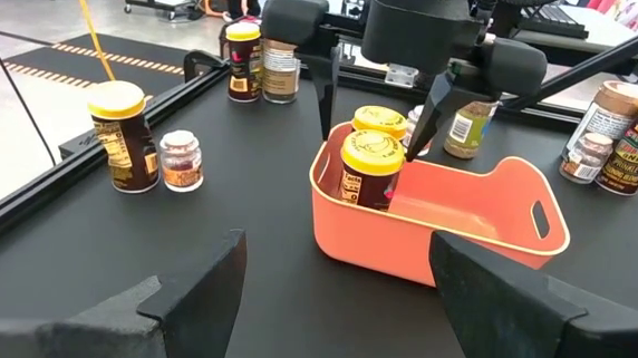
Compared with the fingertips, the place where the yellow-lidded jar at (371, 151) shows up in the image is higher.
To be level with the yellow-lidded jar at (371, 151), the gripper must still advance 17.6 cm.
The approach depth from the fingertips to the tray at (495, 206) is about 25.0 cm.
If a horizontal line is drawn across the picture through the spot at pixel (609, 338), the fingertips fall above it.
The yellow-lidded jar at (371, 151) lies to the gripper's right.
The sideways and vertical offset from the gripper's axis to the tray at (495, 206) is 18.9 cm to the right and 9.0 cm down.
